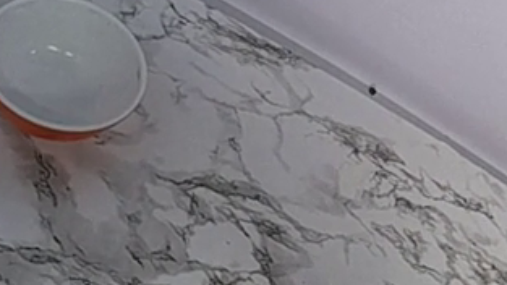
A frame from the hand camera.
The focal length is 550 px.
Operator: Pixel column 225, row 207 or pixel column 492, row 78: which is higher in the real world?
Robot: pixel column 492, row 78
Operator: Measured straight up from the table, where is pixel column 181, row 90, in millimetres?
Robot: 0 millimeters
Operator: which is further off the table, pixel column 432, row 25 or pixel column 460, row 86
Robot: pixel column 432, row 25
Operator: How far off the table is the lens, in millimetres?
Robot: 334 millimeters
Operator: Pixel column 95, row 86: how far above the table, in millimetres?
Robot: 25 millimeters
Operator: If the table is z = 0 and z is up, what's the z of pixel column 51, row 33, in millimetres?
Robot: 37 millimeters
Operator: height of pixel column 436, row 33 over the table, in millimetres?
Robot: 89 millimeters
